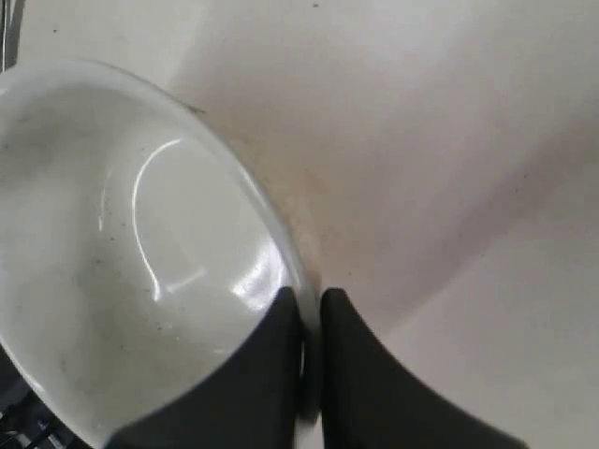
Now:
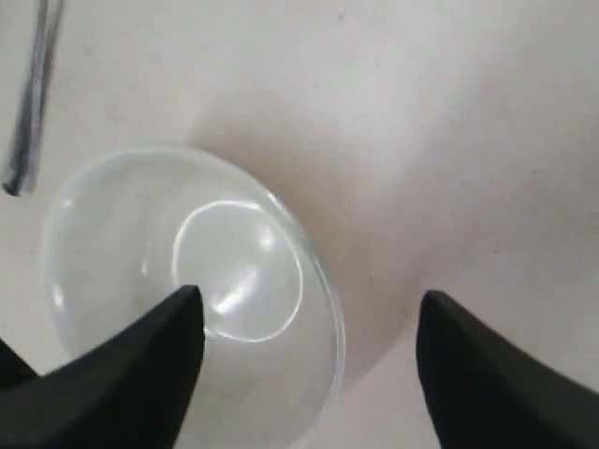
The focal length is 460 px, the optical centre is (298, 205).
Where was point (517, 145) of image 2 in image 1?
[515, 142]
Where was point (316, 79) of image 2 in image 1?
[292, 56]
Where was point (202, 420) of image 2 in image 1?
hidden
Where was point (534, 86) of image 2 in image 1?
[540, 75]
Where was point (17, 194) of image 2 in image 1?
out of view
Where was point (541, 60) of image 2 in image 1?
[550, 44]
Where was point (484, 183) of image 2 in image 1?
[476, 182]
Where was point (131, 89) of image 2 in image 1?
[94, 59]
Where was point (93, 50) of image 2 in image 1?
[50, 14]
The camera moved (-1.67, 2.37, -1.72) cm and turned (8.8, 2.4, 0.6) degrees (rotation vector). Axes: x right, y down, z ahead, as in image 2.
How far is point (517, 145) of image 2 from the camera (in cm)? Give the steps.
Same point in image 1: (515, 142)
Lens distortion: small
Corrected for the turn = (515, 142) rotated by (-8.8, -2.4, -0.6) degrees = (490, 211)
Shift in y = 211 - 145 = 66 px
Pixels from centre = 211 - 205 = 6 px
Depth = (focal length * move down - pixels from centre * move ahead) / shift = (460 * 2.37 - 6 * (-1.72)) / 66 = (1090.2 - (-10.32)) / 66 = 1100.52 / 66 = 16.7 cm
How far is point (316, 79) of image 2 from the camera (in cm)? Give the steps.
Same point in image 1: (292, 56)
Lens distortion: small
Corrected for the turn = (292, 56) rotated by (-8.8, -2.4, -0.6) degrees = (272, 131)
Shift in y = 131 - 79 = 52 px
Pixels from centre = 131 - 205 = -74 px
Depth = (focal length * move down - pixels from centre * move ahead) / shift = (460 * 2.37 - (-74) * (-1.72)) / 52 = (1090.2 - 127.28) / 52 = 962.92 / 52 = 18.5 cm
